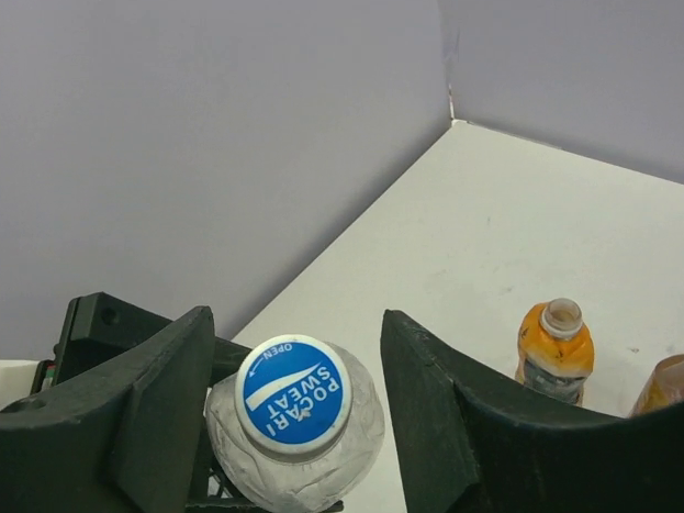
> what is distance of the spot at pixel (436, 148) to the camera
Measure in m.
0.904m.
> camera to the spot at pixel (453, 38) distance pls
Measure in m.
0.812m.
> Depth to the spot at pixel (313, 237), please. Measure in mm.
796mm.
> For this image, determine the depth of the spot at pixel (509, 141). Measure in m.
0.867m.
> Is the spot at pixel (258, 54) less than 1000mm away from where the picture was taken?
Yes.
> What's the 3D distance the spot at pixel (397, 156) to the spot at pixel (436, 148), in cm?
8.5cm.
